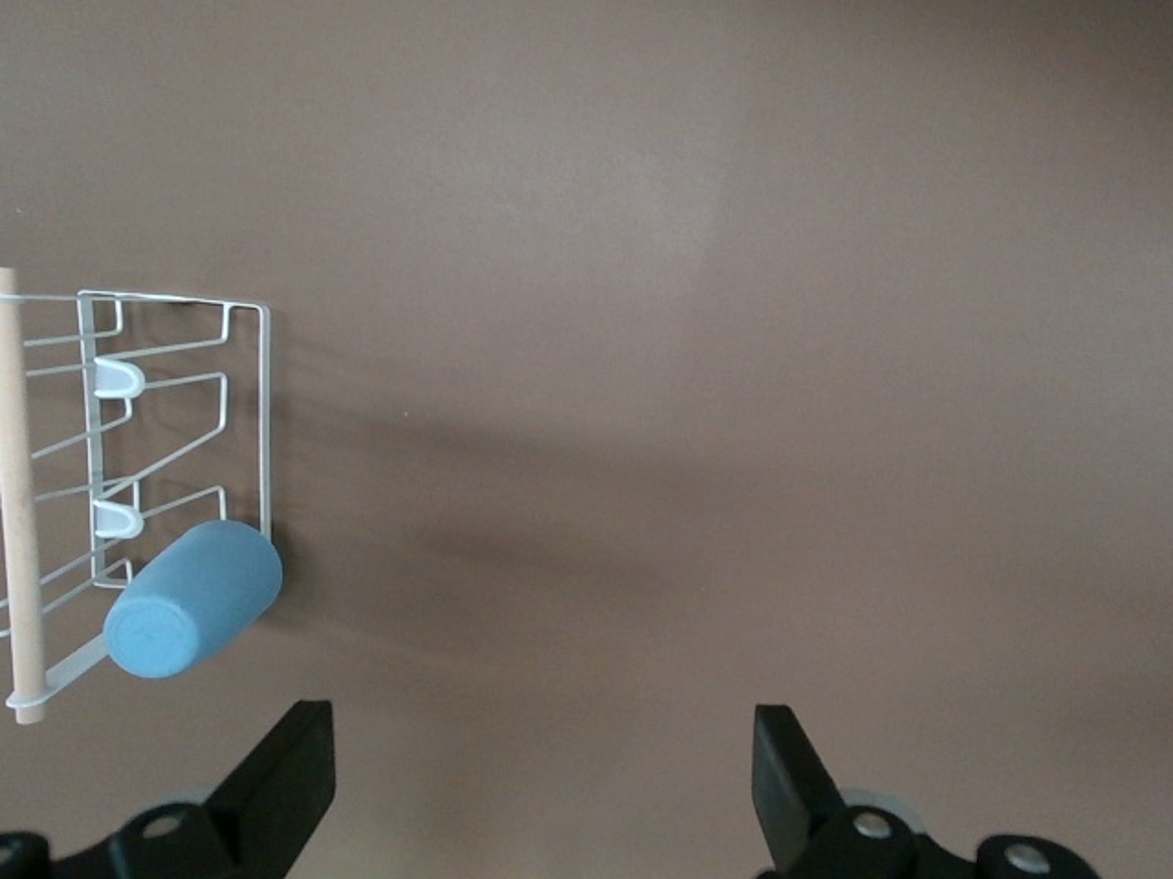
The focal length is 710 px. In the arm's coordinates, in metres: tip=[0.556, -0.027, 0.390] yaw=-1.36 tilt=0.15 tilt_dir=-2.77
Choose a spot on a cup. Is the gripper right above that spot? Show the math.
Cup: pixel (193, 597)
Going straight down, the gripper lands at: (565, 412)
Error right in the image ≈ -0.223 m
Error up in the image ≈ -0.083 m
Image right, in the arm's axes = (cos(yaw), sin(yaw)) = (cos(-1.36), sin(-1.36)) = (0.209, -0.978)
Image up, in the arm's axes = (-sin(yaw), cos(yaw)) = (0.978, 0.209)
Move = error right × image right + error up × image up = -0.223 × (0.209, -0.978) + (-0.083) × (0.978, 0.209) = (-0.128, 0.201) m
Goal = tip + move = (0.556, -0.027) + (-0.128, 0.201) = (0.428, 0.174) m
Distance to move = √((-0.128)² + 0.201²) = 0.238 m
Lined up (within 0.02 m)? 0.238 ≥ 0.02, so no
